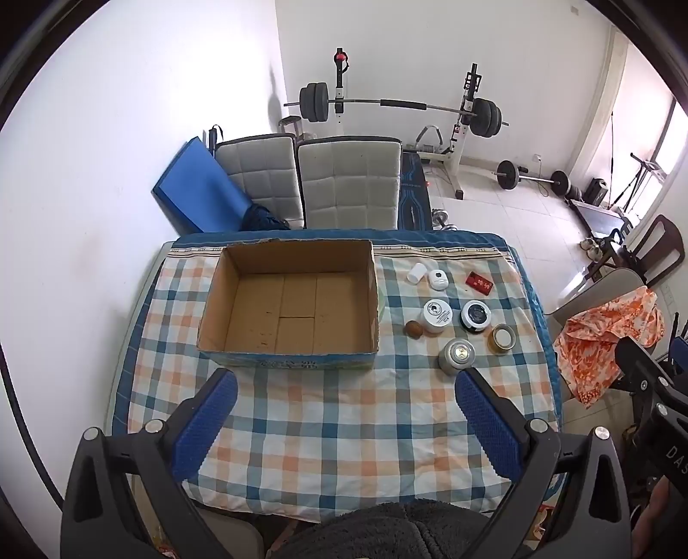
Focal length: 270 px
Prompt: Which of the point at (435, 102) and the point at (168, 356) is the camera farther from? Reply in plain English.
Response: The point at (435, 102) is more distant.

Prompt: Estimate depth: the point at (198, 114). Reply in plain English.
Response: Depth: 0.789m.

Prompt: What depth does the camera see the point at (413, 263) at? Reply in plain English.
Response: Somewhere near 0.652m.

